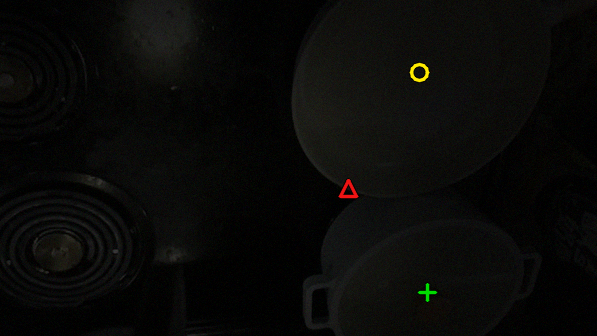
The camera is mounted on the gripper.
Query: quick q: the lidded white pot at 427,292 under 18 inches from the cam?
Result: No.
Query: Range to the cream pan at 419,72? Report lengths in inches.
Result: Around 30.5 inches.
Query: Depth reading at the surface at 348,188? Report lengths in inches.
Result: Around 30.8 inches.
